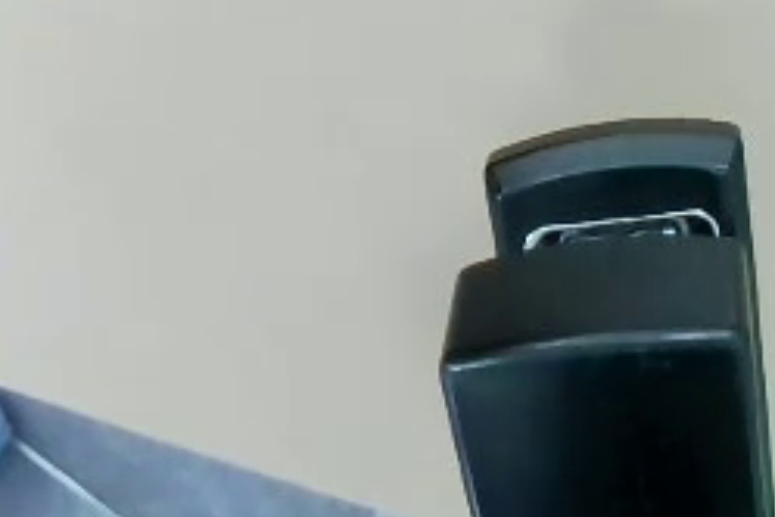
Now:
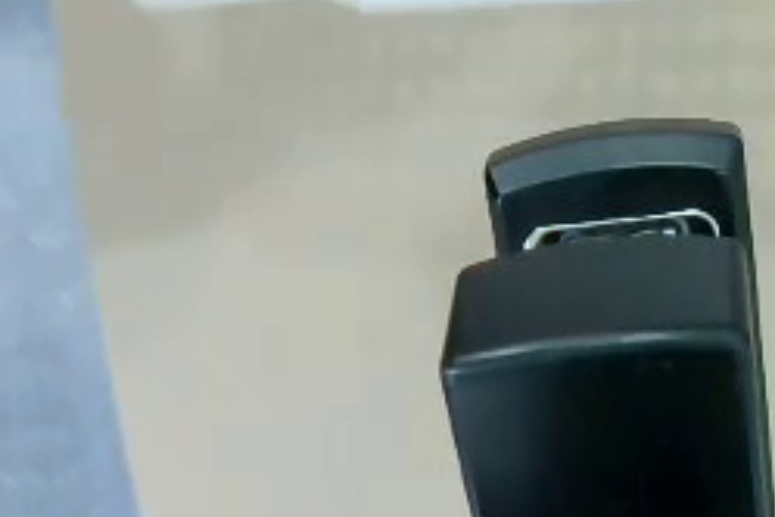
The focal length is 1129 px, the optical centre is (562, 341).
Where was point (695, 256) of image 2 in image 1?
on the gripper
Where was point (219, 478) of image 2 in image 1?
out of view
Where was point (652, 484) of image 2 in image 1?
on the gripper
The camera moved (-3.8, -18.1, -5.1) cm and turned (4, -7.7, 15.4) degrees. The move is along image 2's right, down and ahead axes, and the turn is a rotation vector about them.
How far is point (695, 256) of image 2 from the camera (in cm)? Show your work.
Match in image 1: it moves with the camera, so can't triangulate
Depth ≈ 10.1 cm
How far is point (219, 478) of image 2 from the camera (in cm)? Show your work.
Match in image 1: out of view, so can't triangulate
Depth ≈ 42.4 cm
